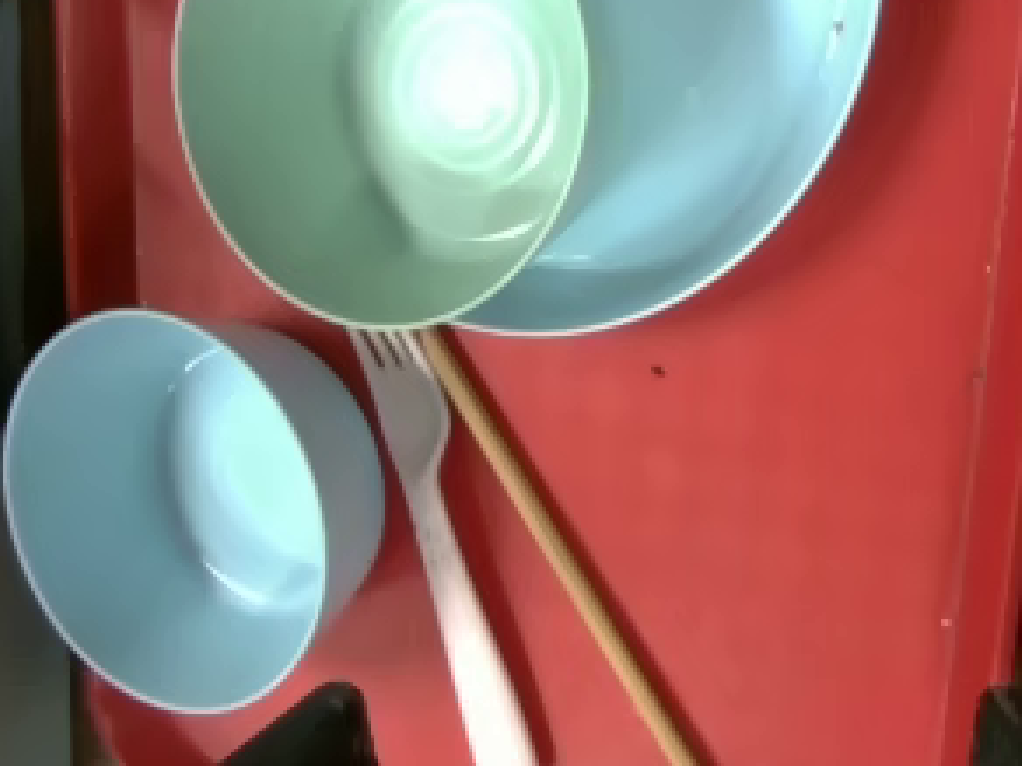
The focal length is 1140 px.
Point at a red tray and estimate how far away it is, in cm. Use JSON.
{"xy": [775, 442], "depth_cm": 29.8}
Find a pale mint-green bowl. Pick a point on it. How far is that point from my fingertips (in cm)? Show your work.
Where the fingertips would meet: at (665, 739), depth ≈ 9.5 cm
Pale mint-green bowl: at (379, 40), depth ≈ 31.7 cm
Ahead = object depth - fingertip depth = 31.7 - 9.5 = 22.2 cm
Right of the fingertips ≈ -8.1 cm
Down from the fingertips ≈ -11.4 cm
Distance = √(ahead² + right² + down²) = √(22.2² + (-8.1)² + (-11.4)²) = 26.2 cm
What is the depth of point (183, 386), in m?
0.359
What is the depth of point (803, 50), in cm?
27.5
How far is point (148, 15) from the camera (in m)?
0.352
